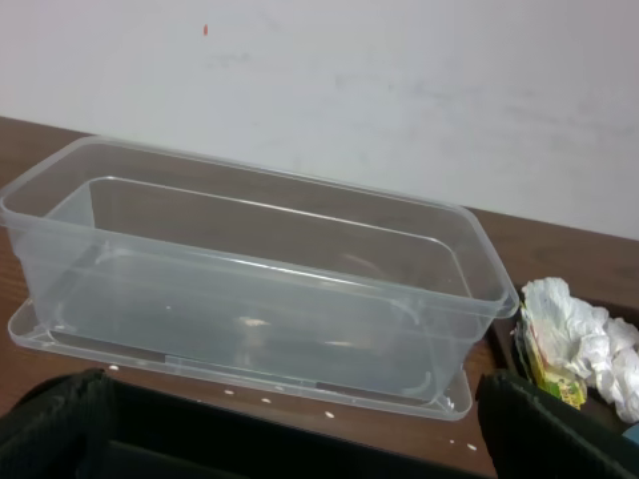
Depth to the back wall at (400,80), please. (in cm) 56.3 centimeters
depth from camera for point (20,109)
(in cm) 61.3 centimeters
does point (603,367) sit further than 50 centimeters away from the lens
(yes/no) no
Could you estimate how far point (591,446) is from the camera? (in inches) 2.6 inches
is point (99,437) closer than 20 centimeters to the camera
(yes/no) yes
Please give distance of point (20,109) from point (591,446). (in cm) 76.4 centimeters
